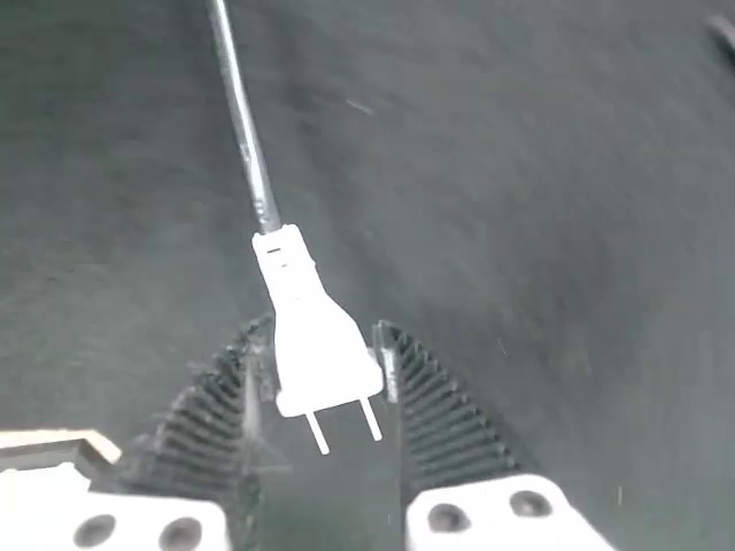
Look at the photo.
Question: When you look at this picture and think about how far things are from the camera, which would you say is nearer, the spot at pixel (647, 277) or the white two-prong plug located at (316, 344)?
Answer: the white two-prong plug located at (316, 344)

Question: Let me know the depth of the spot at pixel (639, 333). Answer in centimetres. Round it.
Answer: 17 centimetres

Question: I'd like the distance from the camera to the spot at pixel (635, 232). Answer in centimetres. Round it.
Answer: 16 centimetres

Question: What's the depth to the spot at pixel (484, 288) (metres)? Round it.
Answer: 0.16 metres

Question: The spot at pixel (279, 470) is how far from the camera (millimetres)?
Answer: 165 millimetres

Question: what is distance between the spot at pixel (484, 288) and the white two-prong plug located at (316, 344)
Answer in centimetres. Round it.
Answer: 6 centimetres

